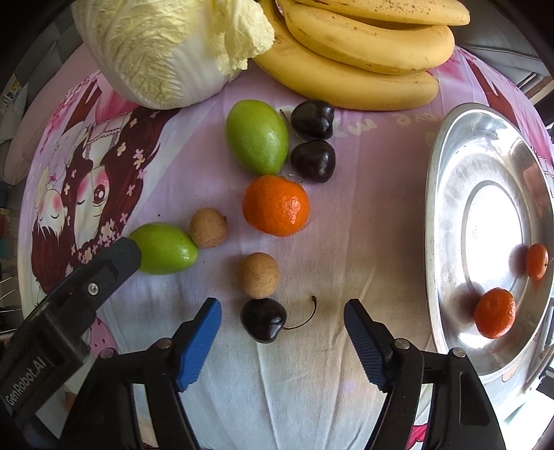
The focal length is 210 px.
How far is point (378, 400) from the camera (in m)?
0.119
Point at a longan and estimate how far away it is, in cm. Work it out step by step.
Location: (260, 275)
Opposite edges: (255, 252), (261, 298)
Size in pixels = sqrt((261 - 255)**2 + (298 - 252)**2) = 46 px
Physical size ~ 2.7 cm
Depth = focal length * physical size / size in pixels = 210 * 2.7 / 46 = 12.3 cm
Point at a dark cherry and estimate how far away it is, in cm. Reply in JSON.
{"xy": [262, 320], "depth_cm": 11.6}
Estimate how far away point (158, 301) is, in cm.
14.0
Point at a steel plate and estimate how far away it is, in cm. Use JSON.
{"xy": [450, 180], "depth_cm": 12.0}
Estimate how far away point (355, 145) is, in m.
0.132
